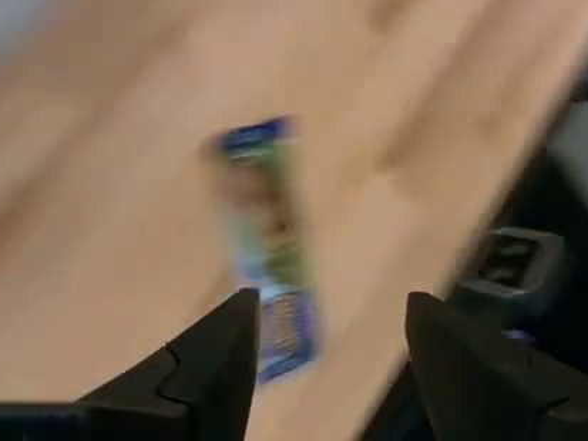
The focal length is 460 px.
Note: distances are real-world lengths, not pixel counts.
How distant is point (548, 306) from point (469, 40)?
0.179 meters

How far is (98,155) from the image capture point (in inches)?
8.19

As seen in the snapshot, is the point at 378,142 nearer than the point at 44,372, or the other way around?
the point at 44,372

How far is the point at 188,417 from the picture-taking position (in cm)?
5.4

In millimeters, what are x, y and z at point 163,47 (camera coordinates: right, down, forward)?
(-61, -81, 217)

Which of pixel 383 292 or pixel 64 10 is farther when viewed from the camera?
pixel 383 292

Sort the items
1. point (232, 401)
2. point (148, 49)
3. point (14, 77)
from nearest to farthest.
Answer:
point (232, 401)
point (14, 77)
point (148, 49)

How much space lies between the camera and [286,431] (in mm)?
262

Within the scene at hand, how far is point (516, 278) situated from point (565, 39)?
7.80 inches

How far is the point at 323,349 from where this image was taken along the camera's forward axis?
0.269 metres

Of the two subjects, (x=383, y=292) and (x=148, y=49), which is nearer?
(x=148, y=49)

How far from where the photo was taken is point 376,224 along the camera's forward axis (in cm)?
28.0

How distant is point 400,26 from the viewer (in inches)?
10.94

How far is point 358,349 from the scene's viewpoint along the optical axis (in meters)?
0.281

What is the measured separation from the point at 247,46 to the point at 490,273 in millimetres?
205

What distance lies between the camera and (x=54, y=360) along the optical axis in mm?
206

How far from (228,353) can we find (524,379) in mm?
44

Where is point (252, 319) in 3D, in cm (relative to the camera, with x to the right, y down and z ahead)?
(-0.8, 1.9, 8.9)

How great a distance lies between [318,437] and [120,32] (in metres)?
0.242

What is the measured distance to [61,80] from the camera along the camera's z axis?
0.655 feet

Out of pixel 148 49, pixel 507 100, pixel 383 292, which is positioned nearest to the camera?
pixel 148 49

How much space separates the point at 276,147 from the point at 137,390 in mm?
197

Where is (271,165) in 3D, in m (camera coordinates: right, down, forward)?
(-0.012, -0.029, 0.246)
